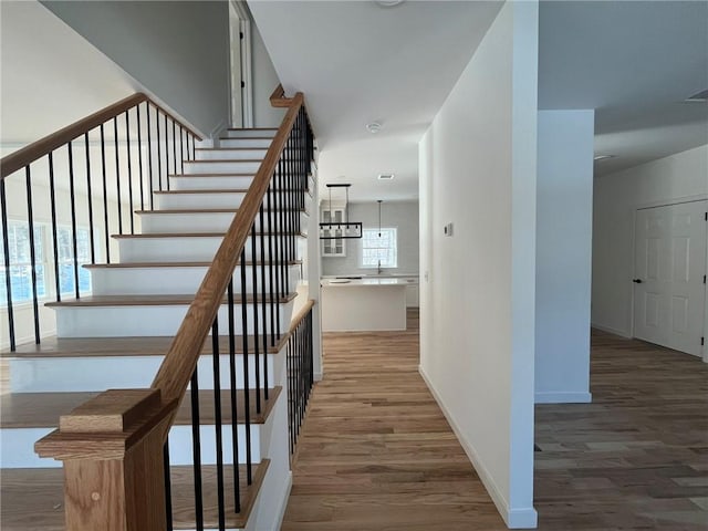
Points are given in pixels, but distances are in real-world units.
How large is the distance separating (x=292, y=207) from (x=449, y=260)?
133 centimetres

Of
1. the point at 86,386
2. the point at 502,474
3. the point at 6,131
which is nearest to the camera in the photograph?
the point at 86,386

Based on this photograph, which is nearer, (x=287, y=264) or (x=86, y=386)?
(x=86, y=386)

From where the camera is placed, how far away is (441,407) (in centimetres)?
309

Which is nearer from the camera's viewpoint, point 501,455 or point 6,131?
point 501,455

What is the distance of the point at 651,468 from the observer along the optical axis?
7.38 ft

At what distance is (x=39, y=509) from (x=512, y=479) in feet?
6.30

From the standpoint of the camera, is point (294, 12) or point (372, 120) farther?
point (372, 120)

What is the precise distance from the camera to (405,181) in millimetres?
6082

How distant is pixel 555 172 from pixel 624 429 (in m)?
2.15

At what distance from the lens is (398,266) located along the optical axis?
28.6ft

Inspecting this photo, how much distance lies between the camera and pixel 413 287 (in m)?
8.50

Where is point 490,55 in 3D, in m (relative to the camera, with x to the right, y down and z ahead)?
(0.74, -1.13, 1.89)

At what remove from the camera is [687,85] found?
2615mm

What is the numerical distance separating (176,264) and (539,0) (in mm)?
2353

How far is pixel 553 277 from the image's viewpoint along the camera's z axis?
3195 mm

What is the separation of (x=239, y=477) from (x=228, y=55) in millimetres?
4715

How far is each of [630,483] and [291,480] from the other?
2.04 m

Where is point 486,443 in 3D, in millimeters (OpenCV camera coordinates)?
(783, 1052, 2084)

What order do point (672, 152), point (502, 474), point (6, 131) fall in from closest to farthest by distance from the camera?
point (502, 474) < point (6, 131) < point (672, 152)

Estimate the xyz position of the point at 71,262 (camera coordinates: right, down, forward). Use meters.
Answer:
(-5.16, -0.05, 6.42)

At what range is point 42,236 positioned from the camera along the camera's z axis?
570 cm

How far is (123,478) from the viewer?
55cm
